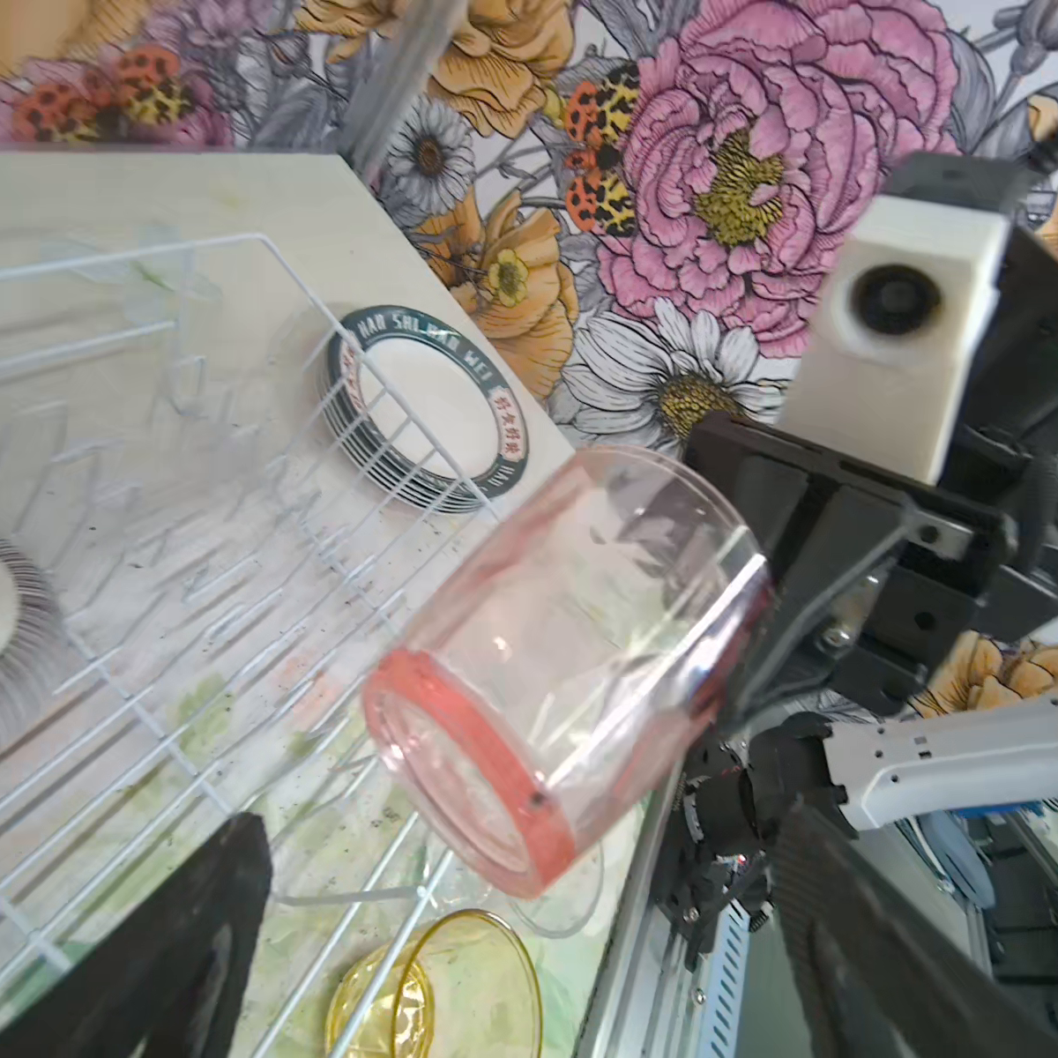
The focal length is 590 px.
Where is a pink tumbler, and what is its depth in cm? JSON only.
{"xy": [562, 659], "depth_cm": 13.4}
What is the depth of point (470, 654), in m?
0.132
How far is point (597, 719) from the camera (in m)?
0.131
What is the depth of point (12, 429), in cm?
35.2
